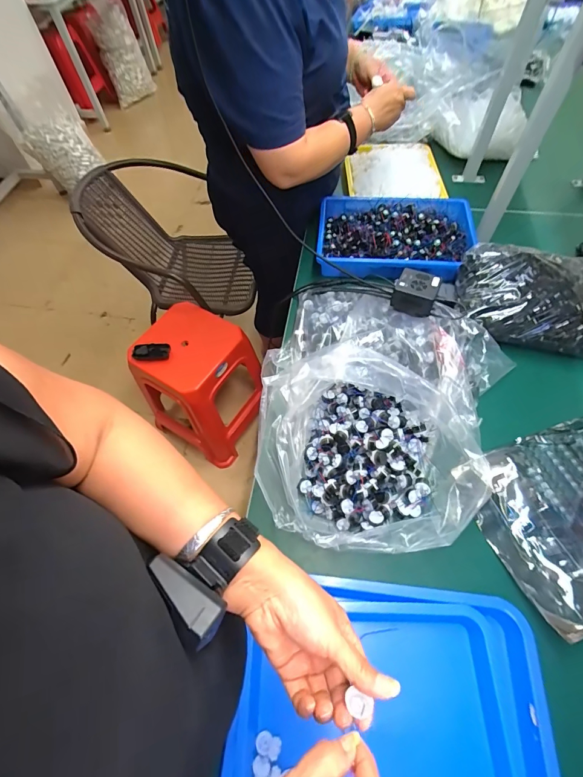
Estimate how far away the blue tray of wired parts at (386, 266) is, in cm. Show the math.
Edge pixels: (317, 238), (476, 240)
Actual size ~ 39.3 cm
Apparent size = sqrt((476 - 317)**2 + (240 - 238)**2) = 159 px
Focal length ~ 350 px
Distance = focal length * actual size / apparent size = 350 * 39.3 / 159 = 86.5 cm
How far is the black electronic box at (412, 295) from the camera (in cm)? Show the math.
Edge pixels: (421, 271), (407, 314)
Actual size ~ 8.7 cm
Apparent size = sqrt((421 - 407)**2 + (314 - 271)**2) = 45 px
Distance = focal length * actual size / apparent size = 350 * 8.7 / 45 = 67.7 cm
